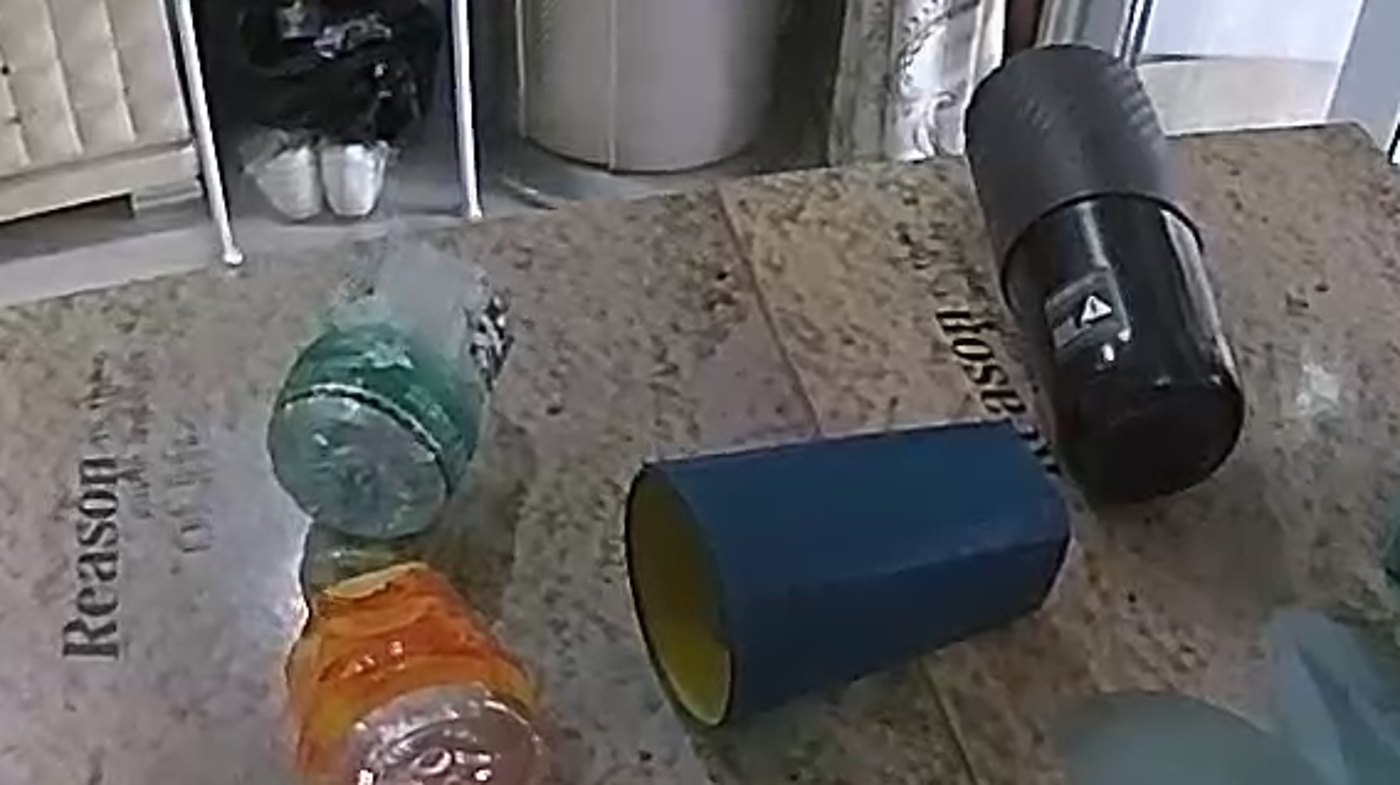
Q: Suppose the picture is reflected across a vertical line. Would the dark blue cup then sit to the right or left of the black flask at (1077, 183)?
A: right
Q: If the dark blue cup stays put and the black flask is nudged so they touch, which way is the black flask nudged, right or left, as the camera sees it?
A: left
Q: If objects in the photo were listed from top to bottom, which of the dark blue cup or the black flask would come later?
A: the dark blue cup
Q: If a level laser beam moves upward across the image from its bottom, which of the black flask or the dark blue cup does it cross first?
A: the dark blue cup
